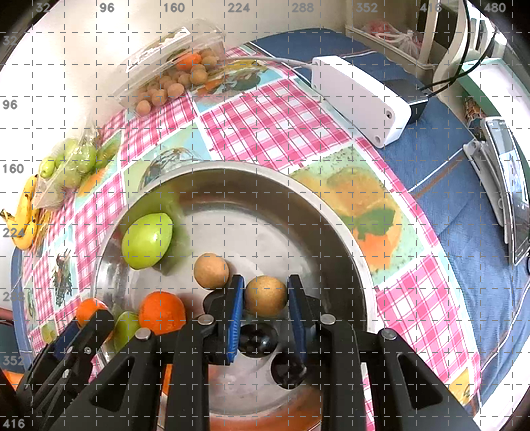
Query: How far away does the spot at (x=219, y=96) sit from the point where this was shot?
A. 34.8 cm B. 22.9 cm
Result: B
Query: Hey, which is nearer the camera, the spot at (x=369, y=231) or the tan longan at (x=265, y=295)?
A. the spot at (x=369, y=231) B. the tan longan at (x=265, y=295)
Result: B
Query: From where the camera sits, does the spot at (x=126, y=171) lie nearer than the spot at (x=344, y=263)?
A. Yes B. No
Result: B
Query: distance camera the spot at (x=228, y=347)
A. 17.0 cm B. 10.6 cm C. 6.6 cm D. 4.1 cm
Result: C
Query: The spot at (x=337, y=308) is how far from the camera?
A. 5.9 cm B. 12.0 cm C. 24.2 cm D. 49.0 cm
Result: B
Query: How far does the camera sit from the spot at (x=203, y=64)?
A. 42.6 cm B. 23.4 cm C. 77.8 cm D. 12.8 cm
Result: B
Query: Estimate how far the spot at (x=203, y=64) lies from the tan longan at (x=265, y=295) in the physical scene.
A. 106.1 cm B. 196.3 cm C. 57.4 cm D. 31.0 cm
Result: D
